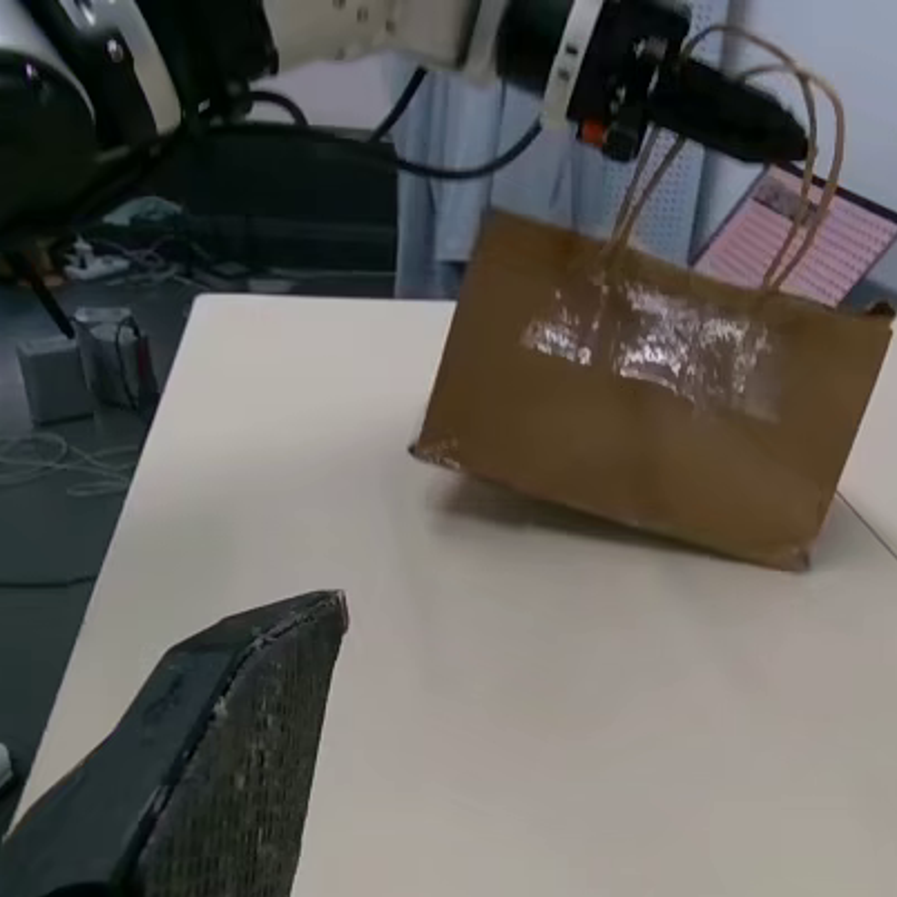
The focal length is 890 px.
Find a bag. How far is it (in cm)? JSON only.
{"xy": [639, 391], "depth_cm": 41.4}
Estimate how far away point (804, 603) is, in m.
0.403
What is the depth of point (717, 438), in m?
0.413
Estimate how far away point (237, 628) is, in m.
0.083
